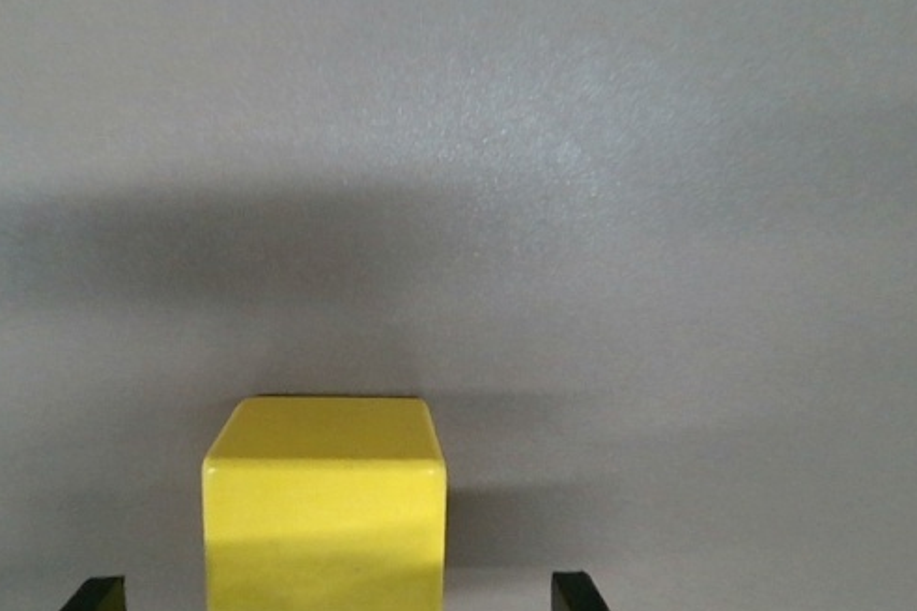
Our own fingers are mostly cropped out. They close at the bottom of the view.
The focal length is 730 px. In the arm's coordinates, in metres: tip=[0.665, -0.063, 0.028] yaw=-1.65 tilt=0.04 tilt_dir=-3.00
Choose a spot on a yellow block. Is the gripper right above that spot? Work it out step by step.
Yellow block: at (322, 484)
Going straight down, the gripper lands at: (339, 587)
Offset right in the image ≈ -0.002 m
Offset up in the image ≈ 0.029 m
Image right, in the arm's axes = (cos(yaw), sin(yaw)) = (cos(-1.65), sin(-1.65)) = (-0.079, -0.997)
Image up, in the arm's axes = (-sin(yaw), cos(yaw)) = (0.997, -0.079)
Move = offset right · image right + offset up · image up = -0.002 · (-0.079, -0.997) + 0.029 · (0.997, -0.079) = (0.029, 0.000) m
Goal = tip + move = (0.665, -0.063) + (0.029, 0.000) = (0.694, -0.063) m
Distance to move = √(0.029² + 0.000²) = 0.029 m
Lined up (within 0.02 m)? 0.029 ≥ 0.02, so no
